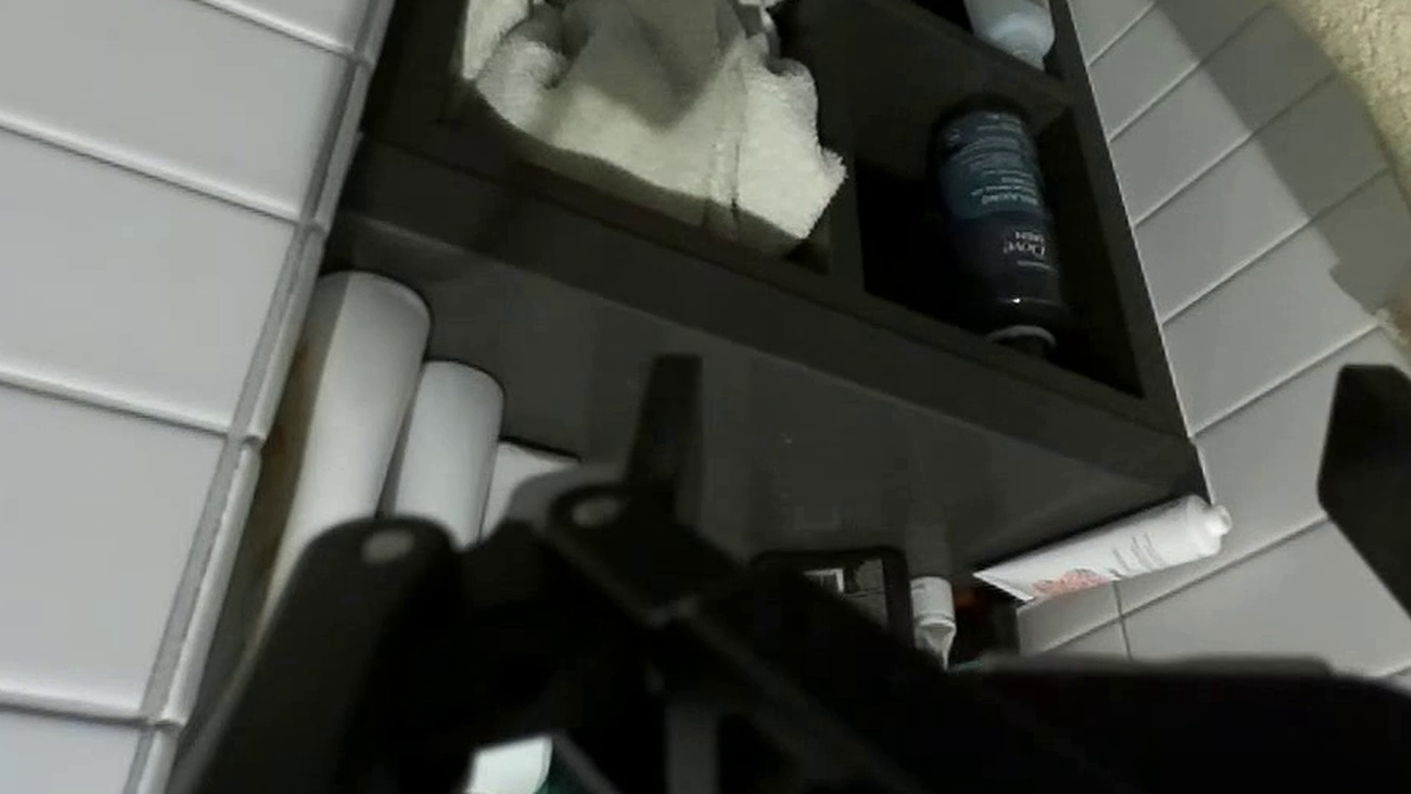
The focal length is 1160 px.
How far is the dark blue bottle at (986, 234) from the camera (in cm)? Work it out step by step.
Real size ≈ 6.9 cm
Endpoints: (943, 243), (1053, 222)
Apparent size = √((1053 - 943)² + (243 - 222)²) = 112 px
Depth = focal length · real size / apparent size = 1160 · 6.9 / 112 = 71.5 cm
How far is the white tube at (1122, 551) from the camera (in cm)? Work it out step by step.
Real size ≈ 12.9 cm
Endpoints: (1004, 591), (1229, 516)
Apparent size = √((1229 - 1004)² + (591 - 516)²) = 237 px
Depth = focal length · real size / apparent size = 1160 · 12.9 / 237 = 63.1 cm
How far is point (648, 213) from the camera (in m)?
0.48
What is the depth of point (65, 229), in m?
0.32
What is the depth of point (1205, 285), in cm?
68.1
